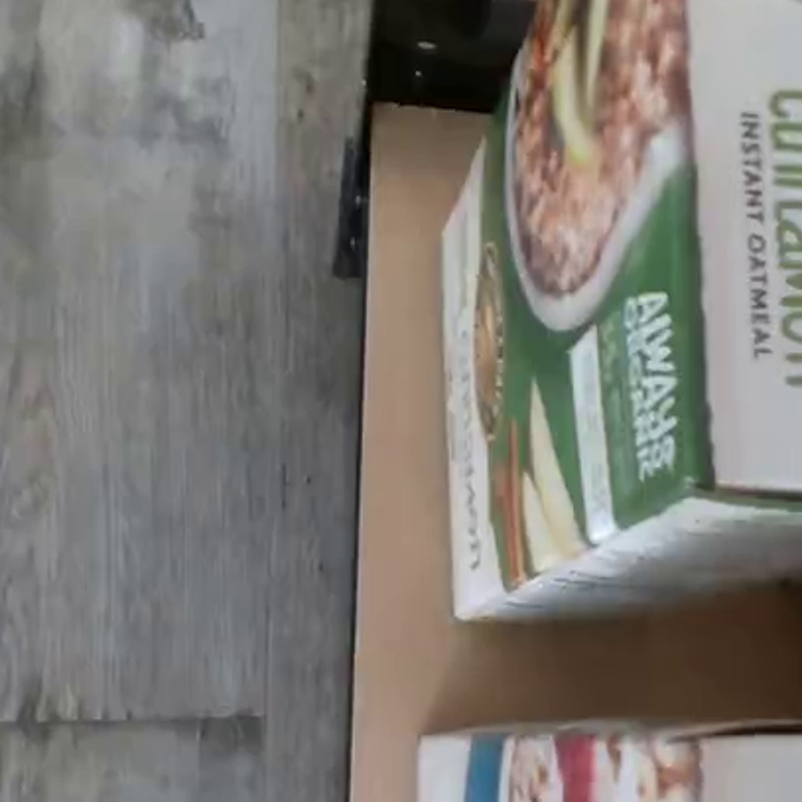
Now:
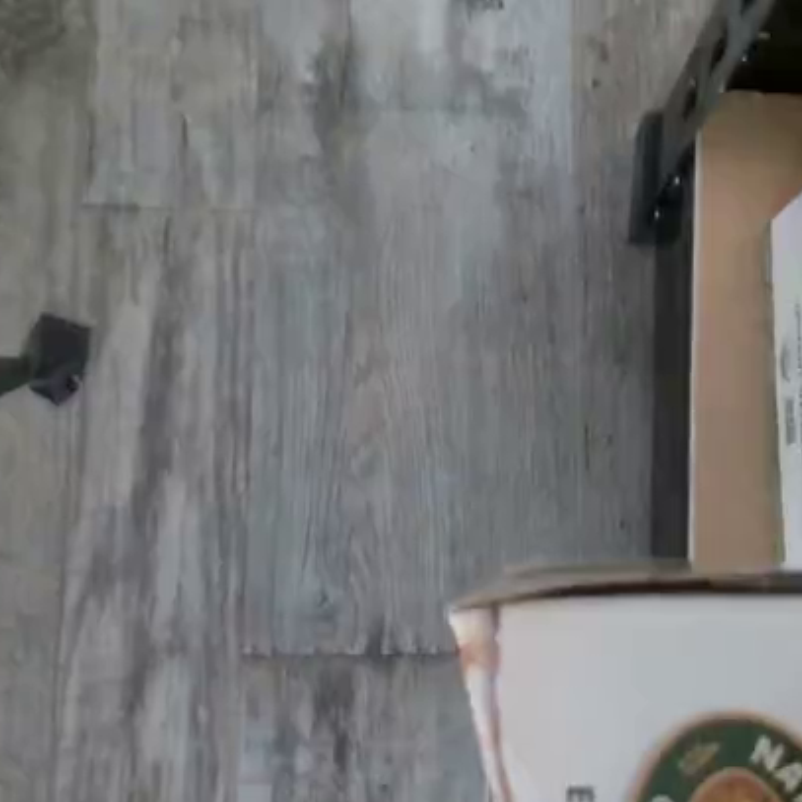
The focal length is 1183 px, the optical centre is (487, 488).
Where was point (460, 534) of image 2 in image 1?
[136, 584]
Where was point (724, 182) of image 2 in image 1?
[398, 197]
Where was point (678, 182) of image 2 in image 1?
[360, 197]
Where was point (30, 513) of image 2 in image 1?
out of view
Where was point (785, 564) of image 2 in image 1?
[454, 596]
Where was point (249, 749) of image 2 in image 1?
out of view
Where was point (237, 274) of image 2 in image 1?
out of view
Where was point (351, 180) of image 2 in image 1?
[29, 203]
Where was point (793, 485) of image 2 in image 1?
[455, 507]
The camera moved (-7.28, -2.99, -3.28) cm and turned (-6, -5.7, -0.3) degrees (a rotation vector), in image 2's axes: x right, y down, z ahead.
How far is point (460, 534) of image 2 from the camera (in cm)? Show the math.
Match in image 1: (136, 584)
Lens distortion: small
With the camera's turn undone = (136, 584) rotated by (6, 5.7, 0.3) degrees = (262, 458)
Parallax in x = 262 − 460 = -198 px
Pixels from centre = 262 − 487 = -225 px
Depth = (focal length × move right − pixels from centre × move ahead) ÷ parallax = (1183 × (-7.28) − (-225) × (-3.28)) ÷ (-198) = (-8612.24 − 738) ÷ (-198) = -9350.24 ÷ (-198) = 47.2 cm
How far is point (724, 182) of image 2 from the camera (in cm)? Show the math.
Match in image 1: (398, 197)
Lens distortion: small
With the camera's turn undone = (398, 197) rotated by (6, 5.7, 0.3) degrees = (517, 62)
Parallax in x = 517 − 724 = -207 px
Pixels from centre = 517 − 487 = 30 px
Depth = (focal length × move right − pixels from centre × move ahead) ÷ parallax = (1183 × (-7.28) − 30 × (-3.28)) ÷ (-207) = (-8612.24 − (-98.4)) ÷ (-207) = -8513.84 ÷ (-207) = 41.1 cm
